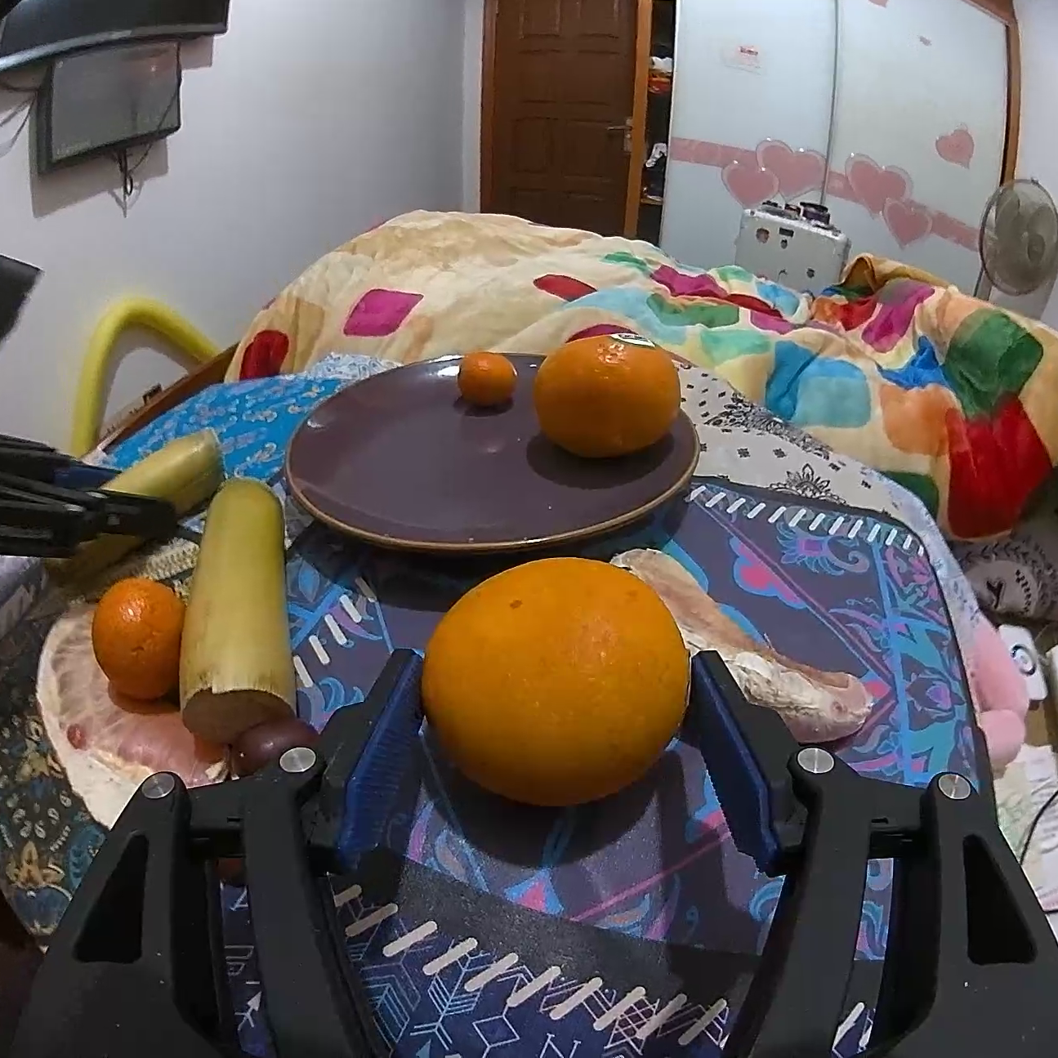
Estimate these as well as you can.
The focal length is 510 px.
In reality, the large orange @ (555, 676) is six centimetres wide.
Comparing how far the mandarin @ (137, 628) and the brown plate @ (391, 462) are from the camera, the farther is the brown plate.
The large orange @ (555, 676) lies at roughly nine centimetres from the camera.
